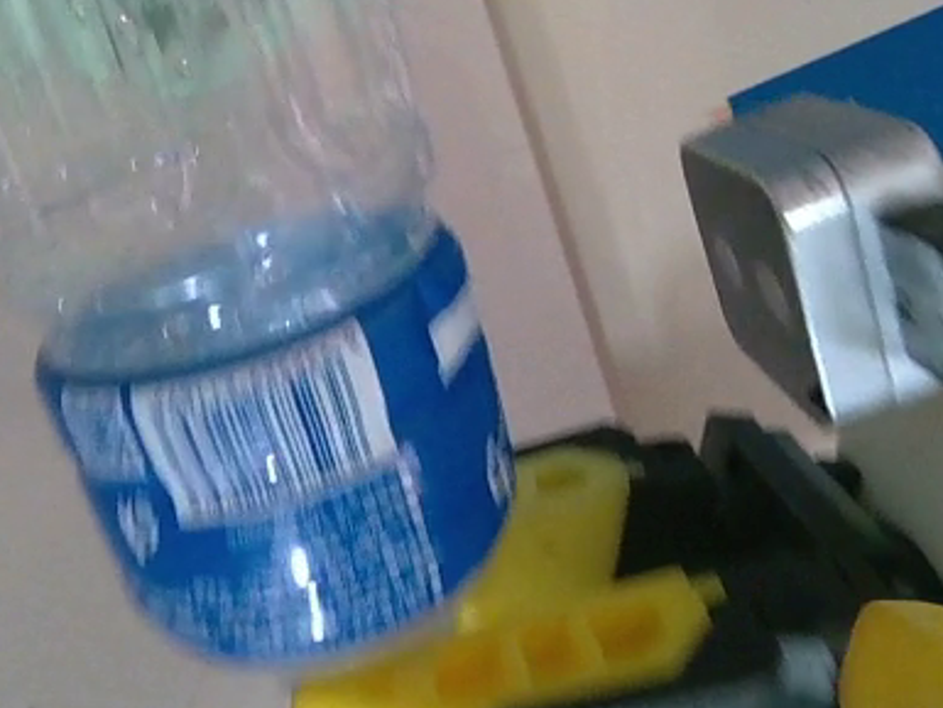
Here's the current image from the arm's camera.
distance left right from fingers to the blue-labelled bottle? [m] Format: JSON Positive means right.
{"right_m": -0.018}

Find the gripper-frame vertical offset from the pointing axis to the blue-labelled bottle. [m] Format: JSON Positive means up.
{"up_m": 0.019}

